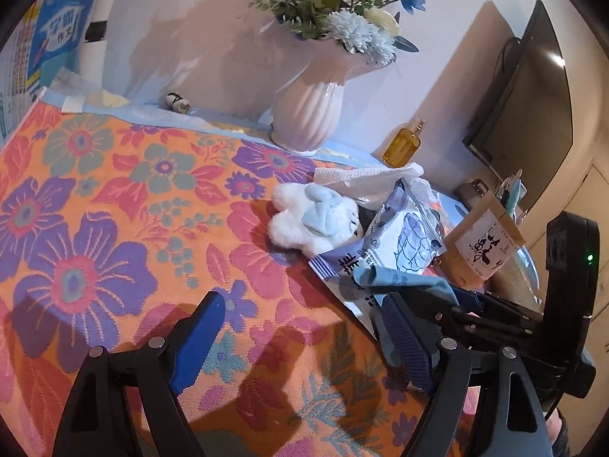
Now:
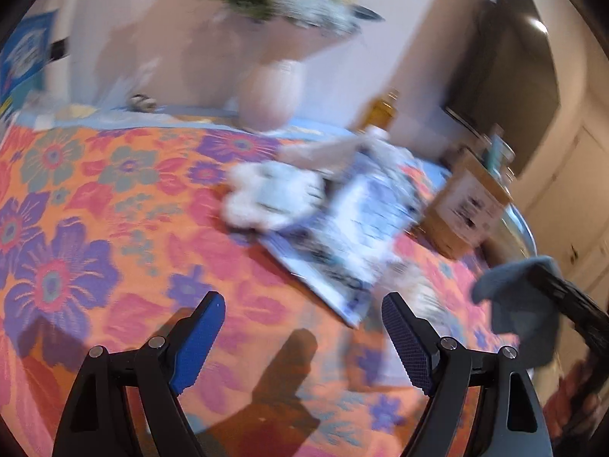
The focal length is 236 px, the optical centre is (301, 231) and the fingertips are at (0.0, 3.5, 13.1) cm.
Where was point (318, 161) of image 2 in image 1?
[355, 188]
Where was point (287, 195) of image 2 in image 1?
[330, 220]
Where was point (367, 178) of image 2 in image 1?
[403, 211]
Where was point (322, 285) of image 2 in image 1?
[359, 310]
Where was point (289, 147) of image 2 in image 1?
[325, 170]
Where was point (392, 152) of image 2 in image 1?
[425, 187]
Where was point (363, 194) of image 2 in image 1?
[400, 226]
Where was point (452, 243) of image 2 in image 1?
[466, 276]
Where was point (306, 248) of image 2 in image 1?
[347, 274]
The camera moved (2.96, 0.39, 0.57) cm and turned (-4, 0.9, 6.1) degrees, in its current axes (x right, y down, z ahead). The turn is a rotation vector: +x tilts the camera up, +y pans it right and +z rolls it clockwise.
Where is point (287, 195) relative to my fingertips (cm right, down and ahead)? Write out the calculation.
Same point in image 1: (330, 220)
Lens distortion: small
Corrected for the turn = (330, 220) rotated by (4, -0.9, -6.1) degrees = (324, 201)
Parallax in x = 324 - 287 = 37 px
Pixels from centre = 324 - 301 = 23 px
Depth = (focal length × move right - pixels from centre × move ahead) / parallax = (236 × 2.96 - 23 × 0.57) / 37 = (698.56 - 13.11) / 37 = 685.45 / 37 = 18.5 cm
Right of the camera = (x - centre x) × depth / focal length = (287 - 301) × 18.5 / 236 = -1.1 cm
Down from the camera = (y - centre y) × depth / focal length = (195 - 231) × 18.5 / 236 = -2.8 cm
Offset = (right, down, depth) - fingertips = (-1.1, -2.8, 18.5) - (0.0, 3.5, 13.1) = (-1.1, -6.3, 5.4) cm
Is that point where the fingertips would close? no
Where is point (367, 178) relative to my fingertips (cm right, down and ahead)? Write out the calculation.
Same point in image 1: (403, 211)
Lens distortion: too large to triangulate
Depth ≈ 18.3 cm
Right of the camera ≈ 5.4 cm
Down from the camera ≈ -4.4 cm
Offset = (right, down, depth) - fingertips = (5.4, -4.4, 18.3) - (0.0, 3.5, 13.1) = (5.4, -7.9, 5.2) cm
Is that point where the fingertips would close? no
